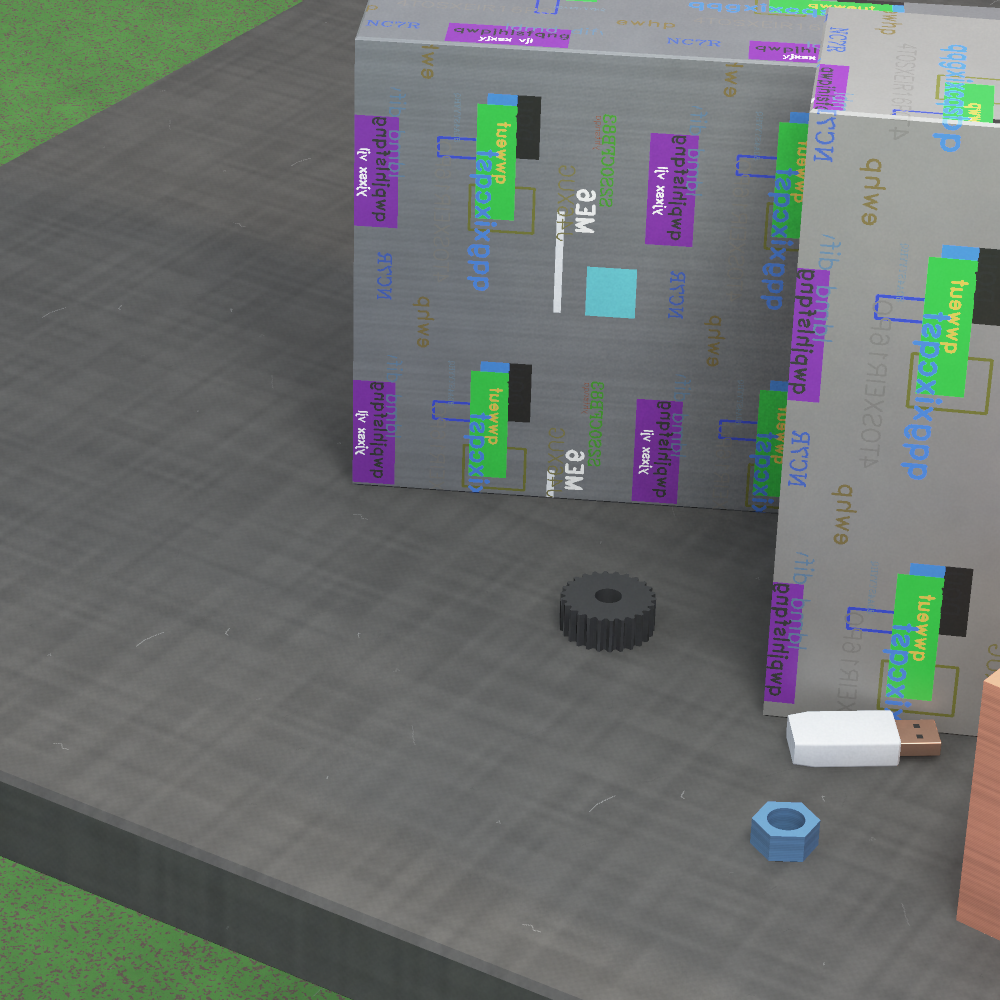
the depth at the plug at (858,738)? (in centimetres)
95.5

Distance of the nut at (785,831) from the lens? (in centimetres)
91.5

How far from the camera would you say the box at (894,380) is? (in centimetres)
91.9

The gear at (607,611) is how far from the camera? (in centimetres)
100.5

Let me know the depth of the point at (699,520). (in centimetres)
107.4

